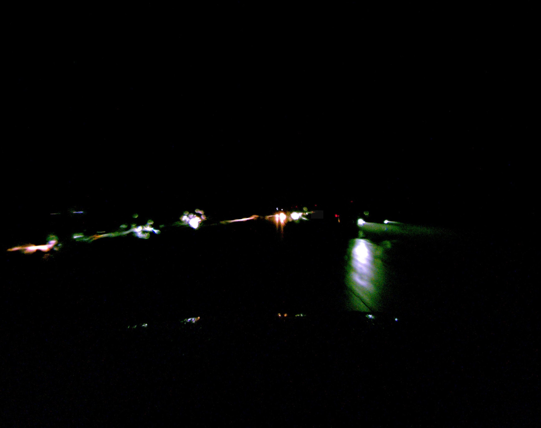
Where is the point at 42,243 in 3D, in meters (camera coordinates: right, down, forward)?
(-14.28, 1.68, 11.84)

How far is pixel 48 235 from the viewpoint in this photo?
2770 centimetres

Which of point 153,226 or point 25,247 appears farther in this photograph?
point 153,226

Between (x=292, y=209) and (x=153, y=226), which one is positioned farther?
(x=153, y=226)

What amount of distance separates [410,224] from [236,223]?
70.8ft

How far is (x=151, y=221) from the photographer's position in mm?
34320

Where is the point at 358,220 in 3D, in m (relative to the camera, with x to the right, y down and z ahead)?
(6.94, 0.37, 15.25)

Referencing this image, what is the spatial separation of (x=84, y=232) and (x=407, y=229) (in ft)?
96.6

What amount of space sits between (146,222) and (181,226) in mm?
6928

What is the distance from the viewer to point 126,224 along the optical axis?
86.0ft

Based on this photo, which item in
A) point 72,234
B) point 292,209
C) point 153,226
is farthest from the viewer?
point 153,226

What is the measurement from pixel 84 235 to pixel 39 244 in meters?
8.21

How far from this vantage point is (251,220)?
41833mm

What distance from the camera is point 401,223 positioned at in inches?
615

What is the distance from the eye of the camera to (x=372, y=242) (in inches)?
423

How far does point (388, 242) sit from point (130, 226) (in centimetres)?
3117

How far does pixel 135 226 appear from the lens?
28.8 metres

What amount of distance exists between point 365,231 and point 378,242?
4686mm

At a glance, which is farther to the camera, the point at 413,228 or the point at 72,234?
the point at 72,234

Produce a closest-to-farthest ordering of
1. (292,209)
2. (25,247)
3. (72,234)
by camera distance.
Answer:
(292,209)
(25,247)
(72,234)

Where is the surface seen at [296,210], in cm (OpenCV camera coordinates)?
(55, -11, 419)

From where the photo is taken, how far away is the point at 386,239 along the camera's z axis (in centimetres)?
1162

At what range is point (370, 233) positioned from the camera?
48.4 feet
